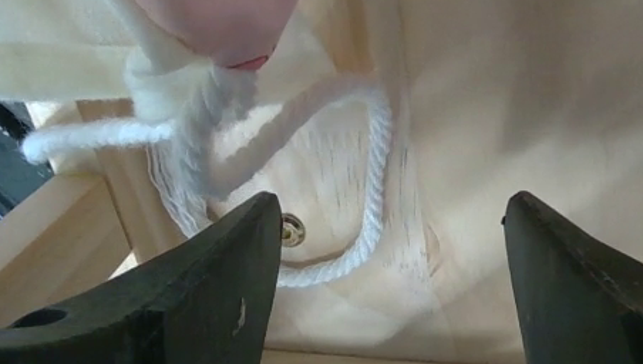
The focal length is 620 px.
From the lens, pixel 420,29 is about 0.144 meters away.
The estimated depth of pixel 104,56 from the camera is 0.149 meters.
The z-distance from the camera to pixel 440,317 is 0.196 meters.
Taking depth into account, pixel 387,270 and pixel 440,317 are 0.024 meters apart.
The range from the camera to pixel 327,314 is 0.209 meters.
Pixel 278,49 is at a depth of 0.154 meters.
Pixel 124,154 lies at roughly 0.178 meters from the camera.
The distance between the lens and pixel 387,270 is 0.191 meters.
